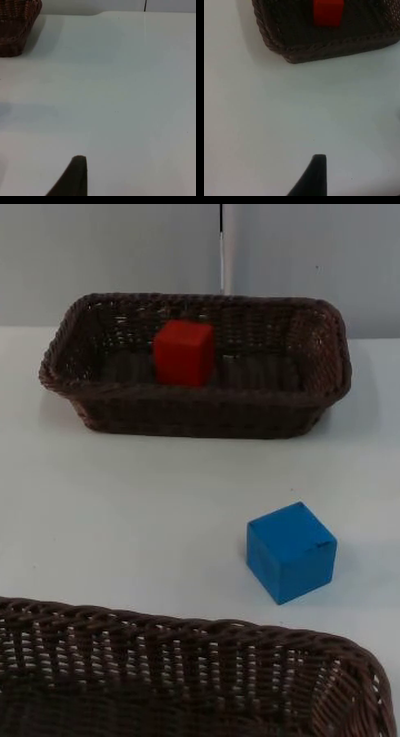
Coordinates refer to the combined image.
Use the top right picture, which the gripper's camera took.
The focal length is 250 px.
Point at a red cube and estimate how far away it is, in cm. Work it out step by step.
Location: (327, 12)
Edges: (313, 13), (342, 13)
Span in pixels = 342 − 313 = 29 px
Actual span ≈ 5.1 cm
Depth = focal length × actual span / span in pixels = 250 × 5.1 / 29 = 44.0 cm
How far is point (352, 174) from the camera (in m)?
0.382
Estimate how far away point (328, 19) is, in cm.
46.0
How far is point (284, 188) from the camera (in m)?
0.358
